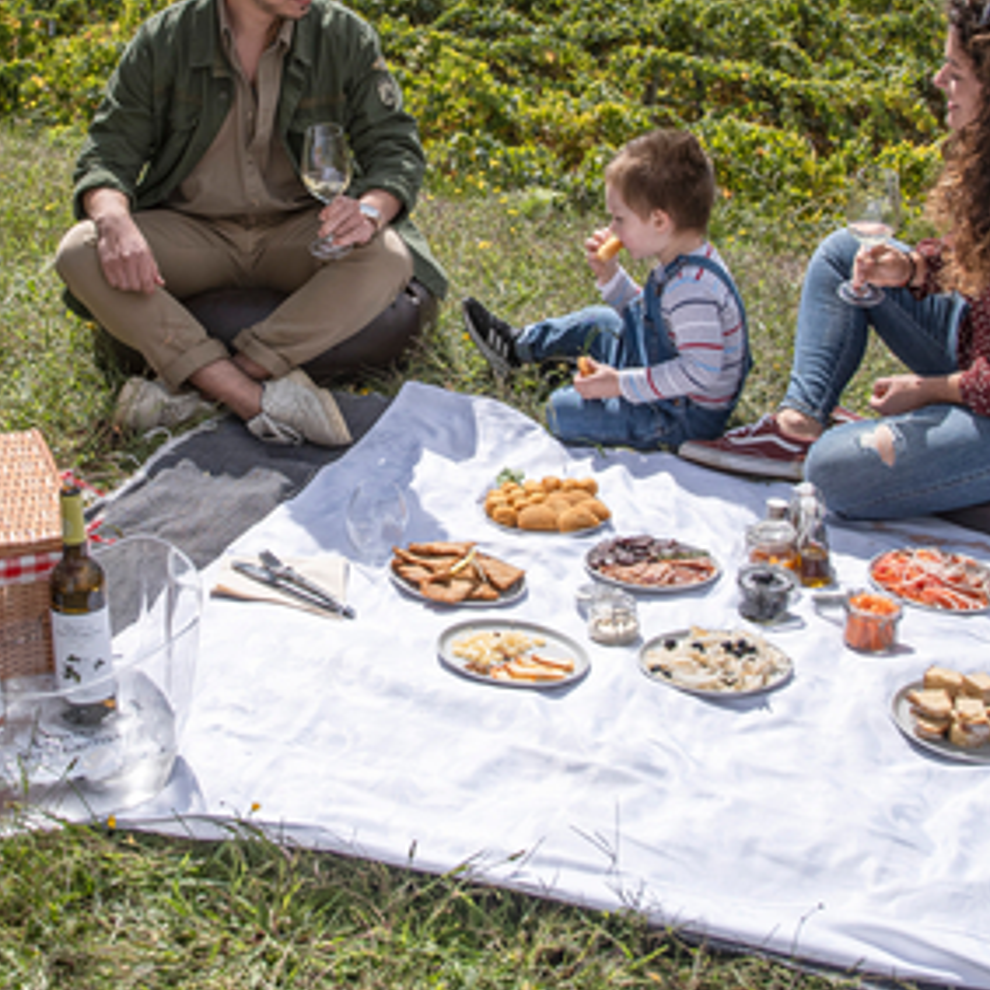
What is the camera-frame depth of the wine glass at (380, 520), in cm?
411.3
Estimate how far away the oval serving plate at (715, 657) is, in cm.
333.4
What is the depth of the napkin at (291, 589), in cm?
368.9
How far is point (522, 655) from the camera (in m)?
3.37
